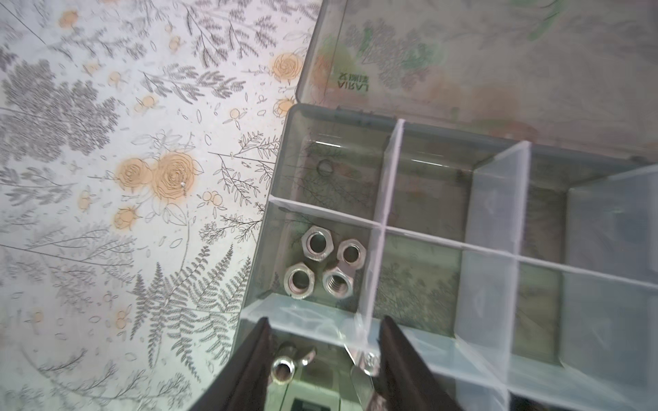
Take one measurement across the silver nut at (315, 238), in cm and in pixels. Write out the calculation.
Physical size ≈ 2.6 cm
Edges: (313, 226), (321, 260)
Size in pixels = √((321 - 313)² + (260 - 226)²) = 35 px
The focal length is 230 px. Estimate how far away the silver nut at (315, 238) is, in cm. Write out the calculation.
Depth = focal length × physical size / size in pixels = 230 × 2.6 / 35 = 17.1 cm
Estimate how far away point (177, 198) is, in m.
0.210
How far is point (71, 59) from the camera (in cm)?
24.1
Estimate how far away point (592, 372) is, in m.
0.144
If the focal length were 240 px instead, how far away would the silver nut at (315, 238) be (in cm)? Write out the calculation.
Depth = focal length × physical size / size in pixels = 240 × 2.6 / 35 = 17.8 cm
